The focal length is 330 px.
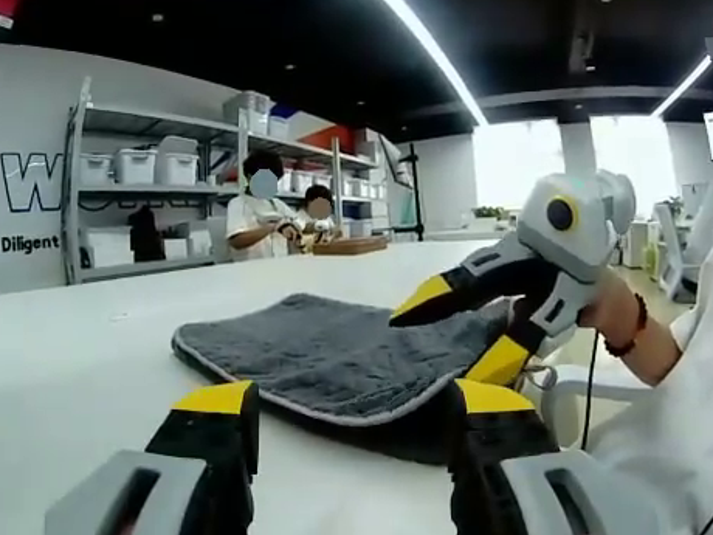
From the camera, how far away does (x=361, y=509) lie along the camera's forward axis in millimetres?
129

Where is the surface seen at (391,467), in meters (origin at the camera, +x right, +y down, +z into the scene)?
(0.020, 0.114, 0.160)

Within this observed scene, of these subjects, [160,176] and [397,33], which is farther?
[397,33]

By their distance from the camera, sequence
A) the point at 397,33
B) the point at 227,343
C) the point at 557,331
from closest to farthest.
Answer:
the point at 557,331, the point at 227,343, the point at 397,33

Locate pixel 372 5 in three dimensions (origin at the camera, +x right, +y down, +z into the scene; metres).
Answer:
(0.161, -2.308, 2.225)

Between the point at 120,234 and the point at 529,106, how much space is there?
584.1 cm

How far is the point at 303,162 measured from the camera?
4081mm

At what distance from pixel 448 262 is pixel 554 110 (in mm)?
5262

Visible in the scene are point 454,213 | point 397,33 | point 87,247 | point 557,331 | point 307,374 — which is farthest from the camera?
point 454,213

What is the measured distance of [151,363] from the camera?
293 millimetres

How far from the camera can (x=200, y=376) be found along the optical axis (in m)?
0.277

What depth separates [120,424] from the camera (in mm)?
175

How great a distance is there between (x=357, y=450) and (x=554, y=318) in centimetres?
15.8

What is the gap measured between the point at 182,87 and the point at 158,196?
125.7 cm

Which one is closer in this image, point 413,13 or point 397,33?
point 413,13

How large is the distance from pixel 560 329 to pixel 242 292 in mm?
642

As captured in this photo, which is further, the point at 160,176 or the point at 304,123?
the point at 304,123

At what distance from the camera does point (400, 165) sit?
2369mm

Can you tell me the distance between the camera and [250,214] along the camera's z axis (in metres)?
1.753

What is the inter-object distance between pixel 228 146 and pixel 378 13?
79.22 inches

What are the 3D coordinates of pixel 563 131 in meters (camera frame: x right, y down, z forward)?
(3.685, -2.310, 4.572)

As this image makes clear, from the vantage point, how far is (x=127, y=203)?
228.6 centimetres

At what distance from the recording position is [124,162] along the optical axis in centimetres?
172.6
